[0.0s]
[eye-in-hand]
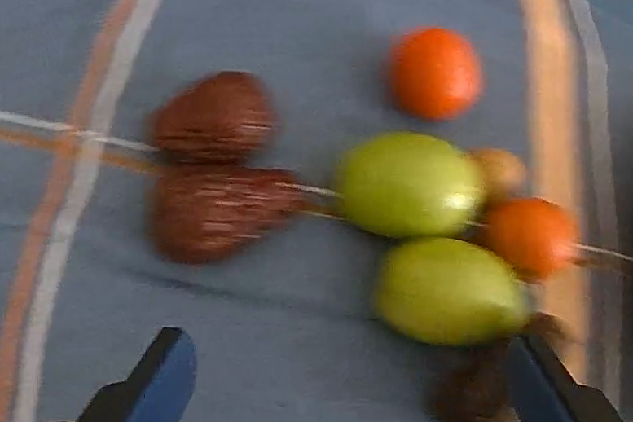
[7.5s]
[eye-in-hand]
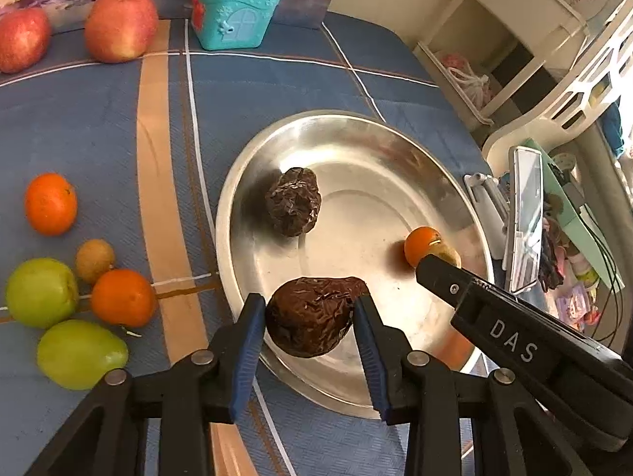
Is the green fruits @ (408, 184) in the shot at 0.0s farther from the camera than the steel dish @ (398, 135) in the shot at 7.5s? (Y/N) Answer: N
